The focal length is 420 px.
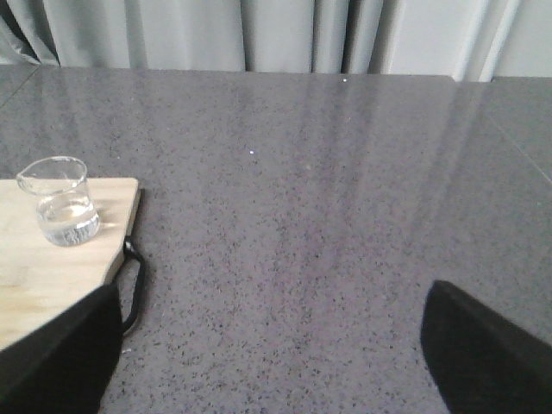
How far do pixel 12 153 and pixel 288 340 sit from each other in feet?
1.255

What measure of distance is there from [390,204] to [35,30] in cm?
57.5

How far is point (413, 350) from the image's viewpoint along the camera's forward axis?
313 millimetres

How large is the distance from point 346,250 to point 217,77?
0.407m

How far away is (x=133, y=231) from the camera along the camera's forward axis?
1.290 feet

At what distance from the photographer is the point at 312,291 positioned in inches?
13.78

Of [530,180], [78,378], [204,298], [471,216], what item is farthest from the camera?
[530,180]

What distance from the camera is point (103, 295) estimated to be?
0.105 metres

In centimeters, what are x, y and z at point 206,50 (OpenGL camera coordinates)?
(-11.6, 23.5, -67.4)

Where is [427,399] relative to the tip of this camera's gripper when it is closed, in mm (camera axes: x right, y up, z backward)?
(98, -103, -168)

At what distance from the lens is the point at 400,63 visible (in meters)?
0.712

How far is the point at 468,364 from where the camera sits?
0.096 m

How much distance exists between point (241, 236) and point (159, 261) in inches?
3.03

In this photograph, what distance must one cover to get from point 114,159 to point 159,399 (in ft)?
0.961

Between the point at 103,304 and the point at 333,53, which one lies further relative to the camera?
the point at 333,53

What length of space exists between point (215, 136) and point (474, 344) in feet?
1.541

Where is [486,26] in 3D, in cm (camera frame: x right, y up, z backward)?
(32.4, 27.0, -66.9)

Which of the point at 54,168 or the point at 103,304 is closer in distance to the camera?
the point at 103,304

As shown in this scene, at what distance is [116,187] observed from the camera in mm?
414

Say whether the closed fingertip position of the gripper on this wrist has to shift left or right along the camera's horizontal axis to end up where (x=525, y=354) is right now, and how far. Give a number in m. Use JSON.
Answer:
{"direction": "right", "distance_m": 0.045}

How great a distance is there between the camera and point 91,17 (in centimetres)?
64.7

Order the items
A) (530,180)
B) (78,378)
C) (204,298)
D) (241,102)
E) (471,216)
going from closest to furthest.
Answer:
(78,378) < (204,298) < (471,216) < (530,180) < (241,102)

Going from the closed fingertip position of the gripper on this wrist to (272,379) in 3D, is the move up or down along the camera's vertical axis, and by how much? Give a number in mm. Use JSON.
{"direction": "down", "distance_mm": 92}

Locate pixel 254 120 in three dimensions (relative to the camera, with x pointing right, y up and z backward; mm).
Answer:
(-33, 105, -570)

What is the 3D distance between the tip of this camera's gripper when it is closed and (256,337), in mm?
210

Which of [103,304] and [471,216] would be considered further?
[471,216]

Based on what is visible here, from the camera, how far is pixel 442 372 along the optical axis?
0.108 m
